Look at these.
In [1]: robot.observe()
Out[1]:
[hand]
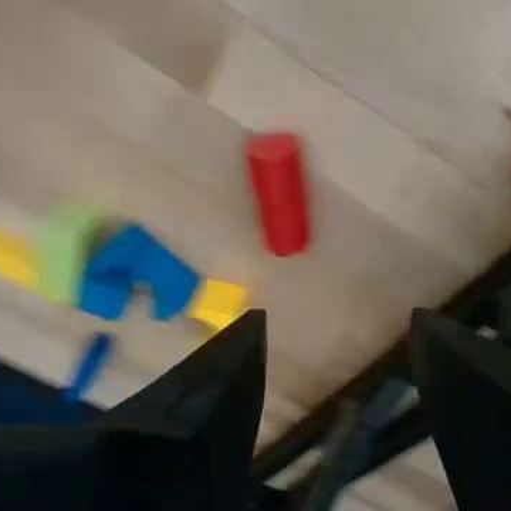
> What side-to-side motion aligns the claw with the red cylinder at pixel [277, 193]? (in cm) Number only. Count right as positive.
-2.1
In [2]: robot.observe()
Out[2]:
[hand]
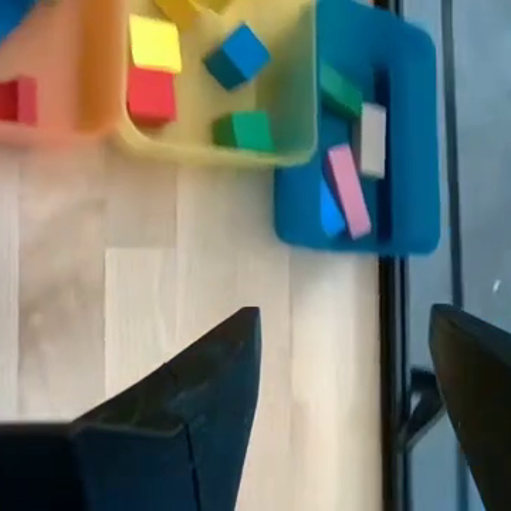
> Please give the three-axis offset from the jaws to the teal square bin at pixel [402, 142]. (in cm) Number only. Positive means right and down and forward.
(+8.2, -0.7, +32.0)
